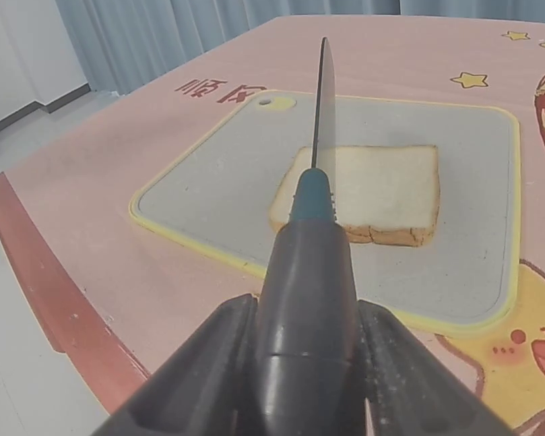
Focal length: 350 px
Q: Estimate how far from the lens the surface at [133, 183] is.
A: 28.7 cm
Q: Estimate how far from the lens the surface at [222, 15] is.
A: 138.0 cm
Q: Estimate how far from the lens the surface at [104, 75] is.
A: 267.4 cm
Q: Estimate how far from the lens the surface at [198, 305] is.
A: 18.9 cm
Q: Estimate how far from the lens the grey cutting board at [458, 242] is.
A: 17.0 cm
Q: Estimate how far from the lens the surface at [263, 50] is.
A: 47.6 cm
